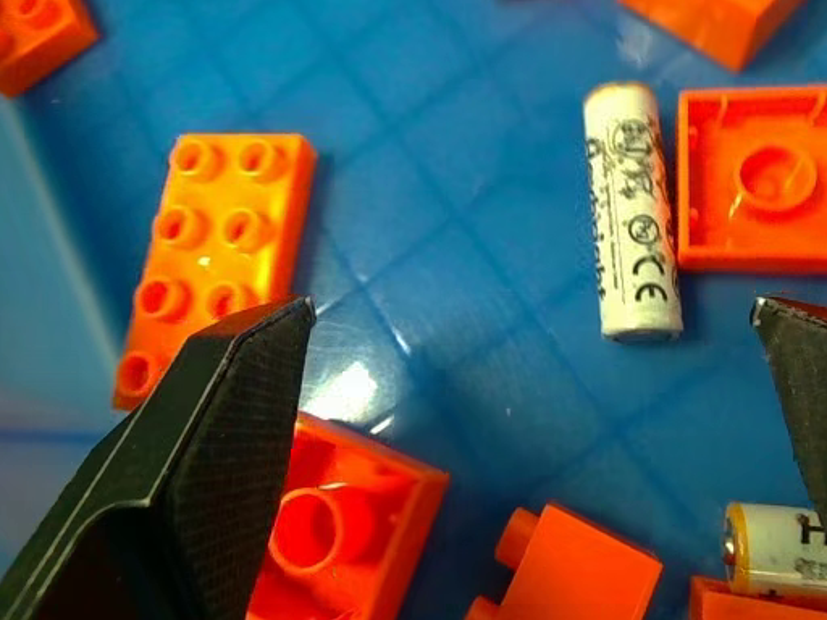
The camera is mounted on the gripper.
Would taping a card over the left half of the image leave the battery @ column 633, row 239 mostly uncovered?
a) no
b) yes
b
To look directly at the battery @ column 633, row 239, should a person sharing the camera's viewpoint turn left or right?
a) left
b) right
b
